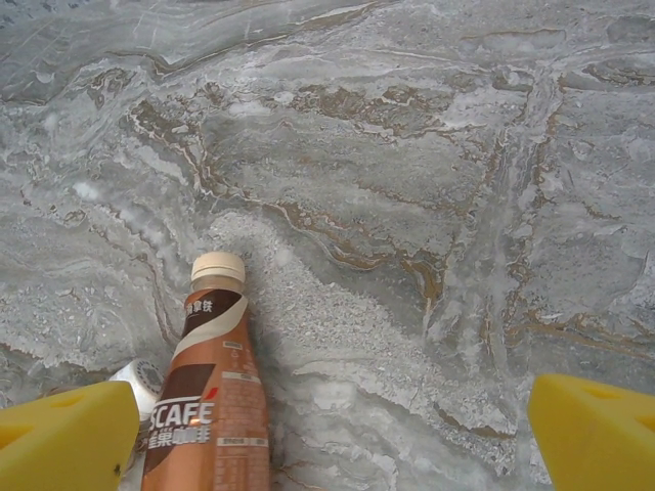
If the photo were rotated 360 degrees, which side would the brown bottle at (208,437) end up on, right or left?
Left.
If I push the brown bottle at (208,437) from its right side, will it move toward the centre or away from the centre of the photo?
Away from the centre.
Were the white cap at (212,263) moved across to the gripper's other side, would it appear right of the gripper in the image?
Yes.
